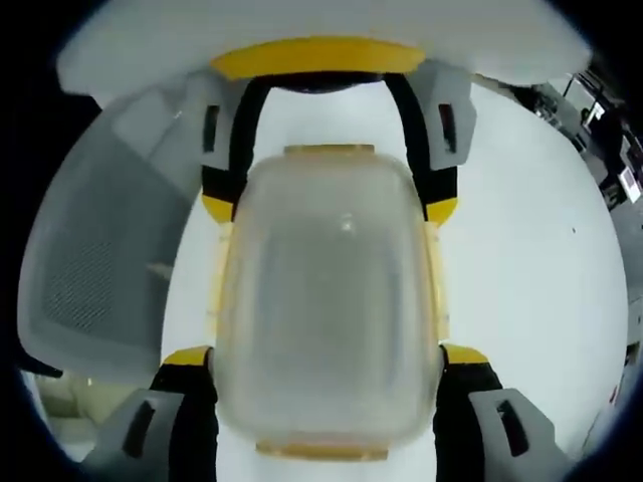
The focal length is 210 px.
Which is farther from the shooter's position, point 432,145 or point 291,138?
point 291,138

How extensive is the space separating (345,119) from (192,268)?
0.264 metres

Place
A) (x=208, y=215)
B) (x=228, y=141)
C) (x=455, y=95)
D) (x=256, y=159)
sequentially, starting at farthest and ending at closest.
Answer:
1. (x=256, y=159)
2. (x=208, y=215)
3. (x=228, y=141)
4. (x=455, y=95)

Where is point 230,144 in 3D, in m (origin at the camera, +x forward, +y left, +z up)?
(0.076, 0.040, 0.044)

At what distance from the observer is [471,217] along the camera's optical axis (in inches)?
7.37

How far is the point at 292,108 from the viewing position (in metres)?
0.276

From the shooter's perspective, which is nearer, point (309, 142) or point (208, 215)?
point (208, 215)

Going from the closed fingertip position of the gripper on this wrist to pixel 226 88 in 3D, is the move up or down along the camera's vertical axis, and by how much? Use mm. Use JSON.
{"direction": "up", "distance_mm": 114}

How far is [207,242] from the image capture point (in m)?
0.191

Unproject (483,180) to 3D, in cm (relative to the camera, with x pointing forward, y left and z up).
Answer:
(20.8, -20.4, 8.7)

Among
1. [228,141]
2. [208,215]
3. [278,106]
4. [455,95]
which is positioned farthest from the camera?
[278,106]

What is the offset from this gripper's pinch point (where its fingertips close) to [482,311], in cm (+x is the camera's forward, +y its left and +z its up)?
(2.1, -13.2, -0.3)

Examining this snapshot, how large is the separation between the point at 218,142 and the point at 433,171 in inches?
3.95

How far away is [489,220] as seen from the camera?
185 millimetres

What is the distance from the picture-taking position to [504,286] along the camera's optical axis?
155 mm

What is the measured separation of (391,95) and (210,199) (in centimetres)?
35.1

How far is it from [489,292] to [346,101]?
12.76 inches

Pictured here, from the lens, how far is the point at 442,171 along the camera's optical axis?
3.55 inches

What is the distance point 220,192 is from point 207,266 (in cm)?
11.2

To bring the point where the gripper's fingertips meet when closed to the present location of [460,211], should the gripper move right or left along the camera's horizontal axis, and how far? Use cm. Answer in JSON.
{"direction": "right", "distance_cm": 13.2}

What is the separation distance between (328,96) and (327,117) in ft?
0.241

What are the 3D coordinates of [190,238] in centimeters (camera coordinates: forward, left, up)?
(19.5, 14.3, 1.0)

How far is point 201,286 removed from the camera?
17.3 centimetres

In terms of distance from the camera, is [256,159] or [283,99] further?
[283,99]

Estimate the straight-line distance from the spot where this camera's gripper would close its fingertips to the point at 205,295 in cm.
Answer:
12.8

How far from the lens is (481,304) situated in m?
0.151

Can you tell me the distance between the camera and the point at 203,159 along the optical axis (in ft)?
0.264
